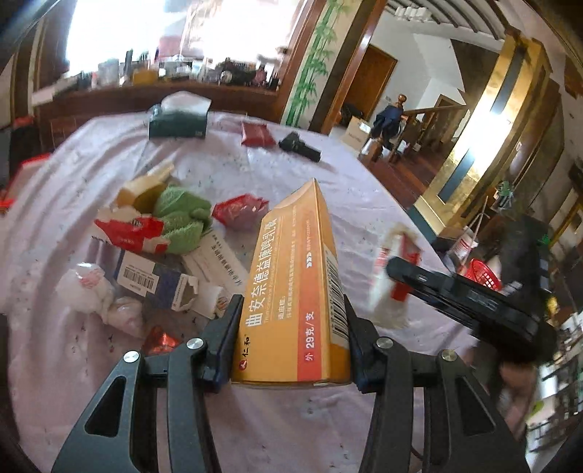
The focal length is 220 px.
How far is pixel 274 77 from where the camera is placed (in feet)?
2.431

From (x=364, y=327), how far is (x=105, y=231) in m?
0.228

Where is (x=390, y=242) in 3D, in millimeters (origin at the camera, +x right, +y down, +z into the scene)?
(108, 0, 225)

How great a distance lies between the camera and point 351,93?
386.9 centimetres

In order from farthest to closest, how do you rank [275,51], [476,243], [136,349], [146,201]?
[476,243] > [275,51] > [146,201] > [136,349]

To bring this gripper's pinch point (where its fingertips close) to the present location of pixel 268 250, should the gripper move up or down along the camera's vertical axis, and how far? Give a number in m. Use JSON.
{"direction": "up", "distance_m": 0.030}

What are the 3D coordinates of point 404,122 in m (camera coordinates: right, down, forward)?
(1.695, -1.786, 2.656)

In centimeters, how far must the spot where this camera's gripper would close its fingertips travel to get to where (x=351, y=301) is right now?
17.5

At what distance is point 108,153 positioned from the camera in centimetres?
33.1

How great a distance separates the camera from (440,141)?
2.695 m

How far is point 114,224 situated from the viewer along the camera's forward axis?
164mm

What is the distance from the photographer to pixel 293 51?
2.121 ft

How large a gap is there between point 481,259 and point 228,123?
11.284 ft

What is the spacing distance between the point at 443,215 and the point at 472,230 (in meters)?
0.599

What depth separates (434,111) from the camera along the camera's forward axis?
7.474 feet

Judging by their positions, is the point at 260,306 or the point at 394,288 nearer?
the point at 260,306

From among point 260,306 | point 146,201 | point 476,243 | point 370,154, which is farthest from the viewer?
point 370,154

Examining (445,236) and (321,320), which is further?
(445,236)

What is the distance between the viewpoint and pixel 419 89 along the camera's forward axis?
3.832 metres

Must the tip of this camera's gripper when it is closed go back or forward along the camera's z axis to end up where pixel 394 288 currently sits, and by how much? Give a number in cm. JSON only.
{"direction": "forward", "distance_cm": 7.1}

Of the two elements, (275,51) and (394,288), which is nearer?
(394,288)

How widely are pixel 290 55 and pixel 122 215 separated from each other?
0.895 meters

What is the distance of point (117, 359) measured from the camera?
142mm

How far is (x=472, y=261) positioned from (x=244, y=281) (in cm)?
54.0

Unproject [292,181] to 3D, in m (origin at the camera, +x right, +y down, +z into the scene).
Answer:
(0.004, -0.124, 0.442)

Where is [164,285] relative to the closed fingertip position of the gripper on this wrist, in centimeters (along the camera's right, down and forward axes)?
(-11.5, 0.5, 4.8)

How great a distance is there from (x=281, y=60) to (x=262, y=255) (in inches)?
39.35
